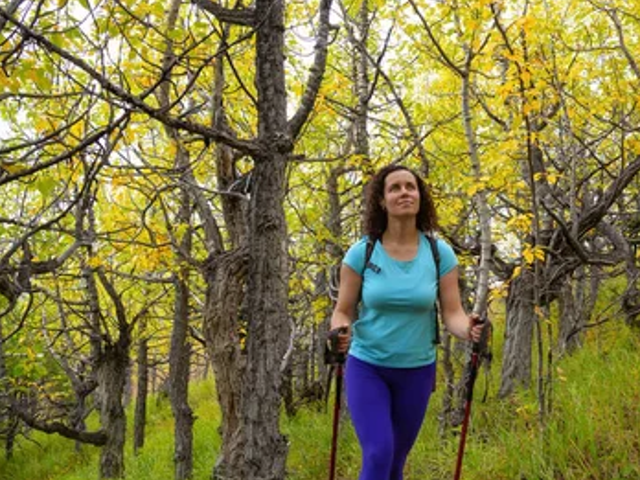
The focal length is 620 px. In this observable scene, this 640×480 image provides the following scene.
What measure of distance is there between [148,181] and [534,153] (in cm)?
382

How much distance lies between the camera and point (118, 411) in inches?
384

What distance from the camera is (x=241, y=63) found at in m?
6.92

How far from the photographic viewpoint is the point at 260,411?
310 centimetres

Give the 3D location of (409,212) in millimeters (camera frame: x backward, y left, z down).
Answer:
(-3587, -520, -157)

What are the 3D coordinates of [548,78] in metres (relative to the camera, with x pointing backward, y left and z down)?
(-5.18, -1.94, -1.36)

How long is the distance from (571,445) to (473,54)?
3192 millimetres

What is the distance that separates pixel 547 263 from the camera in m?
5.78

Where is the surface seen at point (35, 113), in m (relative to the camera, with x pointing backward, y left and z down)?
(-5.16, 2.13, -0.95)

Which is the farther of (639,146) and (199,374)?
(199,374)

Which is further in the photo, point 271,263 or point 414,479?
point 414,479

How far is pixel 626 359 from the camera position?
5409mm

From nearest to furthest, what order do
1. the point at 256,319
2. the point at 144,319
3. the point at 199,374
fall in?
the point at 256,319
the point at 144,319
the point at 199,374

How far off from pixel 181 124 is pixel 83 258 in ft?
17.0

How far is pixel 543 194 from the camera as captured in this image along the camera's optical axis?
6400 millimetres

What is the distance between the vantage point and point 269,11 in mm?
3087

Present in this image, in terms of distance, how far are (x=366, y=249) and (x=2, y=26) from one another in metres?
2.11

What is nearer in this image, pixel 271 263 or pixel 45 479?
pixel 271 263

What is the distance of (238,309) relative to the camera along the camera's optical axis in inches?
231

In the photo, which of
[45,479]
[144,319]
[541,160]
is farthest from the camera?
[45,479]

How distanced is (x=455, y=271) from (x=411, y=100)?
7164 mm

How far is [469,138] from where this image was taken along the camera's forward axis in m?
5.60

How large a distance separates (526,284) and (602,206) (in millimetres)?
1072
